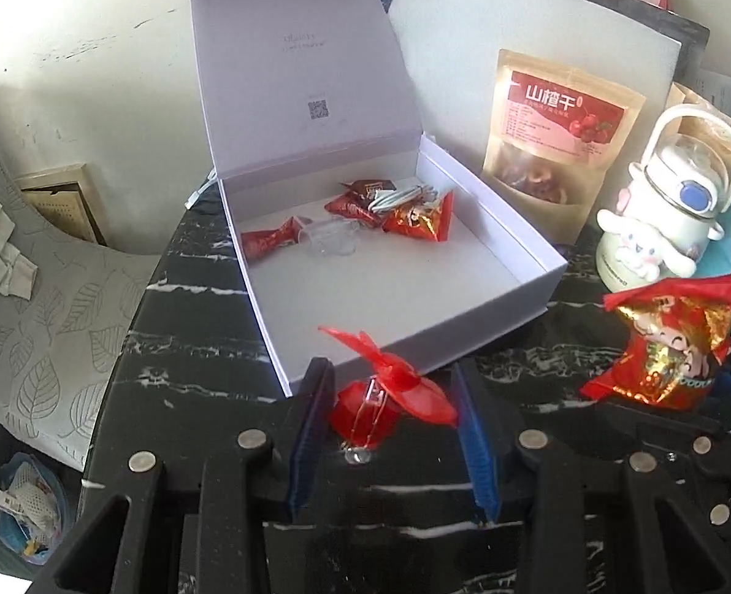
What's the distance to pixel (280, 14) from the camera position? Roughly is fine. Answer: 31cm.
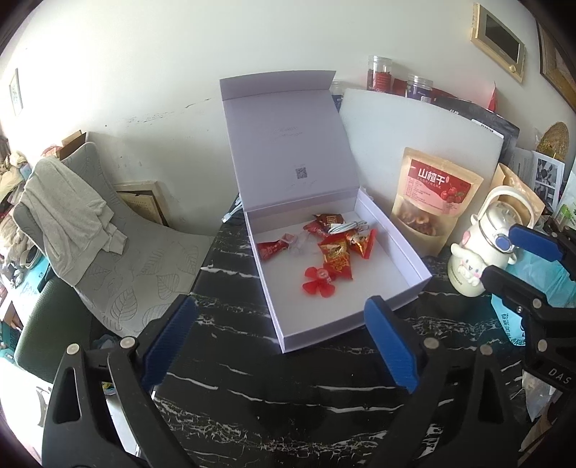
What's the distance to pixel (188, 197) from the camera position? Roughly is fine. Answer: 80cm.
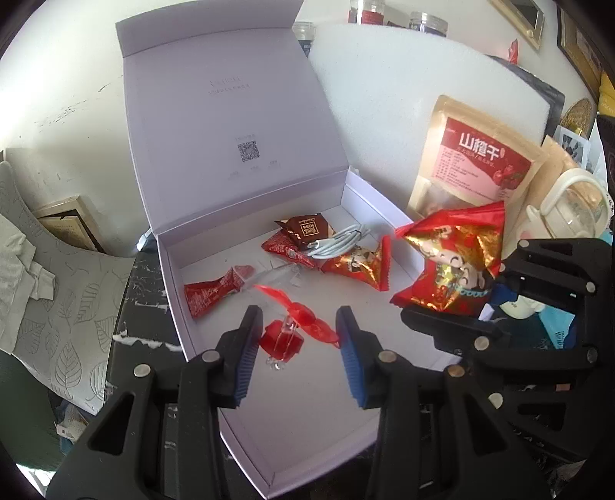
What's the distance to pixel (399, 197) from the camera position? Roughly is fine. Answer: 27cm.
